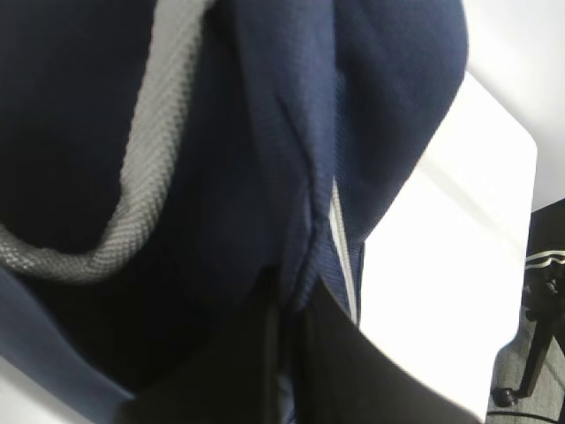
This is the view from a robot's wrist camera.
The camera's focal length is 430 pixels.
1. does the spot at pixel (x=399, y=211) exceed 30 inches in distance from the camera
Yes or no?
No
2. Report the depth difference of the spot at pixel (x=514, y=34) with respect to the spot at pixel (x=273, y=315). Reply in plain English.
The extra depth of the spot at pixel (x=514, y=34) over the spot at pixel (x=273, y=315) is 19.5 inches.
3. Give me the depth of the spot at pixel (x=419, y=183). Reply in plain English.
The scene depth at the spot at pixel (x=419, y=183) is 18.0 inches.
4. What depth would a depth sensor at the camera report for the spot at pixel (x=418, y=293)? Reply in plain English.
In camera coordinates, the spot at pixel (x=418, y=293) has a depth of 15.8 inches.
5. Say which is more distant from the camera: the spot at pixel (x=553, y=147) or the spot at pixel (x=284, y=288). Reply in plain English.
From the camera's viewpoint, the farther of the spot at pixel (x=553, y=147) and the spot at pixel (x=284, y=288) is the spot at pixel (x=553, y=147).
